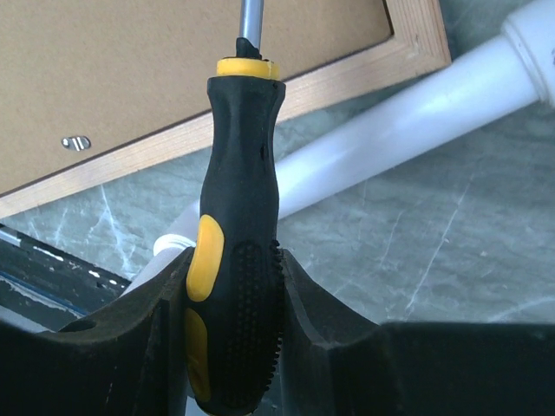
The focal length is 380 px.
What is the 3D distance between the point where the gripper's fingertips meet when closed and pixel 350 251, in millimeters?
85

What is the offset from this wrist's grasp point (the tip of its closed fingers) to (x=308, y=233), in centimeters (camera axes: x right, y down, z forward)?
(3.3, -0.4, 6.6)

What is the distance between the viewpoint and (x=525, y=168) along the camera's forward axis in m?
0.162

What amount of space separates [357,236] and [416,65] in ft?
0.316

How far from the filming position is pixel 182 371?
100 millimetres

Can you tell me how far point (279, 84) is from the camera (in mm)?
99

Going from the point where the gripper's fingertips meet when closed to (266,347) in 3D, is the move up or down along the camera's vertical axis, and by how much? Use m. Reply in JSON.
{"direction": "down", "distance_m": 0.021}

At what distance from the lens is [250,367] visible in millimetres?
103

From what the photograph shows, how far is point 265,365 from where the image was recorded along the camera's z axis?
0.105 metres

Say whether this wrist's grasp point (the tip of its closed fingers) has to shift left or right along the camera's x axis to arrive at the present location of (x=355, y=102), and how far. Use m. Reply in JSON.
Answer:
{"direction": "right", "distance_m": 0.050}

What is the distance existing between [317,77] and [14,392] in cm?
13.8

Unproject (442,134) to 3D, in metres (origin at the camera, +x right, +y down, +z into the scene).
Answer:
(0.059, -0.026, 0.138)

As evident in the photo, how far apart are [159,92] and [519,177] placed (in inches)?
6.59

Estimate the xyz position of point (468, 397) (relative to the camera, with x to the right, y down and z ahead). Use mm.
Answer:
(15, 15, 31)

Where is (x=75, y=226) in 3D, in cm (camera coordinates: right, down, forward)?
(-15.6, 1.4, 27.9)

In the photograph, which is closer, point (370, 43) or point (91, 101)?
point (370, 43)

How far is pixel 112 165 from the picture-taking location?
0.673 ft

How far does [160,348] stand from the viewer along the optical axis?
0.076m

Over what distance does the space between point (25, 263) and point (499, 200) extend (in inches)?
14.64

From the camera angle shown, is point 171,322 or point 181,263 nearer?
point 171,322

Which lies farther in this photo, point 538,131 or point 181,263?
point 538,131

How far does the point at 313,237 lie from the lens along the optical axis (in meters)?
0.214

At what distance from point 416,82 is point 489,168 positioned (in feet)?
0.162

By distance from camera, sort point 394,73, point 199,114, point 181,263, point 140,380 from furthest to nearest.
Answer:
point 199,114, point 394,73, point 181,263, point 140,380

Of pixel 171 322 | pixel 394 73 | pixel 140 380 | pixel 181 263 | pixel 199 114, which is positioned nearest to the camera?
pixel 140 380

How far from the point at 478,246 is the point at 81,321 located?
0.584 feet

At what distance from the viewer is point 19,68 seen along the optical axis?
201 millimetres
